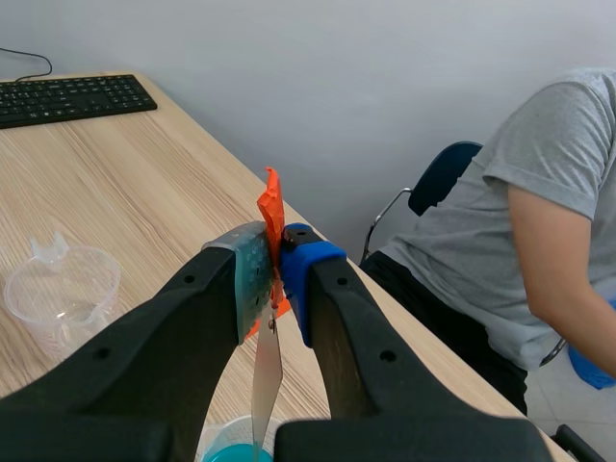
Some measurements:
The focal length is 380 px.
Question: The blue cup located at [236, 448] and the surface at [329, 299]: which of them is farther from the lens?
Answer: The blue cup located at [236, 448] sits farther back.

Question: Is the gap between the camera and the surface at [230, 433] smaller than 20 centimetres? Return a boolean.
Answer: false

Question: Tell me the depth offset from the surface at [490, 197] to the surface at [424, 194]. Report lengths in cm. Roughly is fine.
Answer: 23 centimetres behind.

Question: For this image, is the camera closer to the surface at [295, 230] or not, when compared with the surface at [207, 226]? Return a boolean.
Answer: true

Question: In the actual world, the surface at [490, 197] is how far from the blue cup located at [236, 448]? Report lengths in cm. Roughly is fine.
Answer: 61 centimetres or so.

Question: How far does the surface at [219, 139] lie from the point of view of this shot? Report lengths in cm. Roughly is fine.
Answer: 94 centimetres, roughly.

